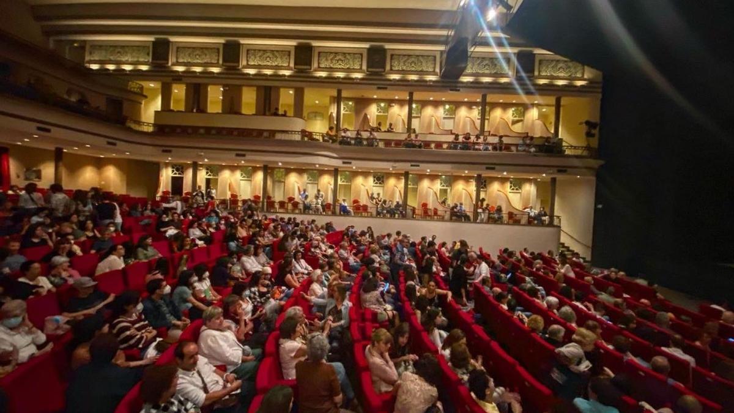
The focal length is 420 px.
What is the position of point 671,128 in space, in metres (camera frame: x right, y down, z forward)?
(8.79, -2.26, 12.11)

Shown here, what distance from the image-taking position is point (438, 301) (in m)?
6.22

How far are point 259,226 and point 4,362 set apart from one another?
7.69 metres

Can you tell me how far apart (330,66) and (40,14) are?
1365 centimetres

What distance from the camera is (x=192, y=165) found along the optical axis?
19859mm

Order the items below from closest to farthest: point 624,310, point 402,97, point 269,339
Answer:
point 269,339 < point 624,310 < point 402,97

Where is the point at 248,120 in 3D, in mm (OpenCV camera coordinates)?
(-5372, -3867, 18922)

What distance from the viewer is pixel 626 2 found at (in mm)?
10852

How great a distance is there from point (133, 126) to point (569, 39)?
18.5m

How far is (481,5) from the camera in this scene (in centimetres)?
848

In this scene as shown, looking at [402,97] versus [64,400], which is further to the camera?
[402,97]

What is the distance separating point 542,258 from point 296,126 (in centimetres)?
1175

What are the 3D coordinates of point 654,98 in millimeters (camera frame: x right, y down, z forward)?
(8820, -3318, 12844)

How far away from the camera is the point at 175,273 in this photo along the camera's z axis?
5.93 m

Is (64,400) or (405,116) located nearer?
(64,400)

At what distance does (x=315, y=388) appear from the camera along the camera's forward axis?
264 cm

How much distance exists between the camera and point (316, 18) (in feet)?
60.6

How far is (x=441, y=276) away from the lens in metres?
8.52

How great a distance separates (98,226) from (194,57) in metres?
15.0

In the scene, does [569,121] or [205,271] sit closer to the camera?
[205,271]

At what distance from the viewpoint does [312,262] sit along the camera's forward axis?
8.30 metres

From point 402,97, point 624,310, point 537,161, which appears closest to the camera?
point 624,310

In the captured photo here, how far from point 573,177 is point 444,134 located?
606 centimetres
